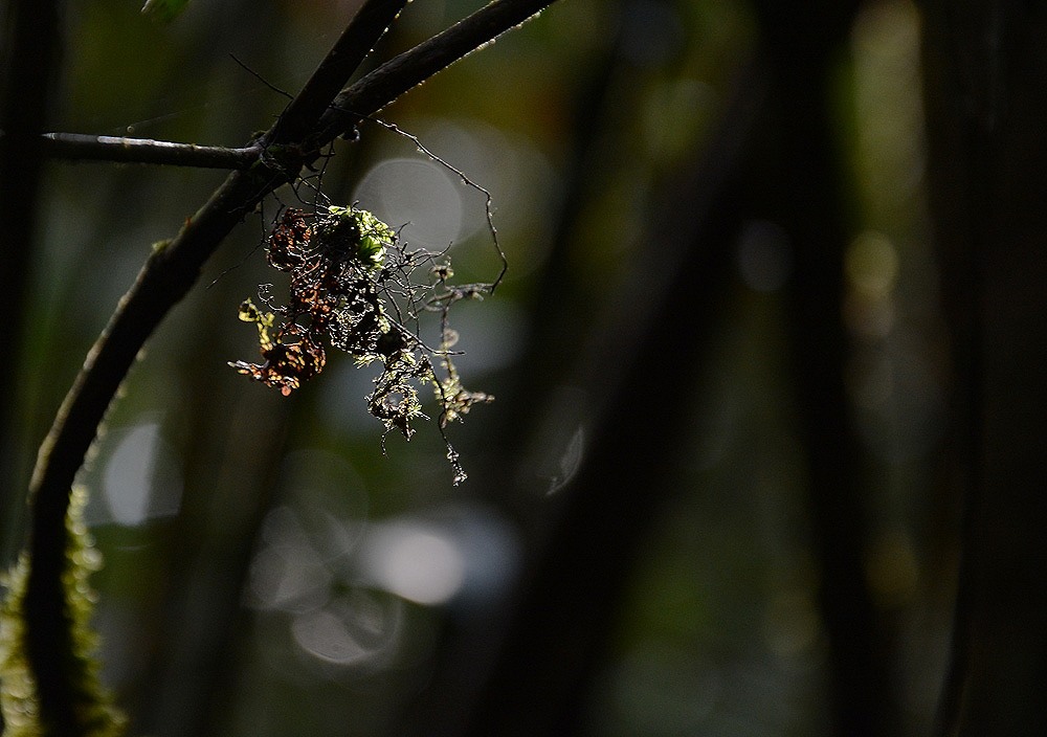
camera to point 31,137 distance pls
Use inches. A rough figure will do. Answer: 8 inches
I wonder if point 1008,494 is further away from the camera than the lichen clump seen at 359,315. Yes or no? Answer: yes
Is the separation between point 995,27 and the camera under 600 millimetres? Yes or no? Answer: yes
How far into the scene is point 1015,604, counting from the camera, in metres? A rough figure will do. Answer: 0.38 metres
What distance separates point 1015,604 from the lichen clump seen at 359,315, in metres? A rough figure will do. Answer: 0.24 metres
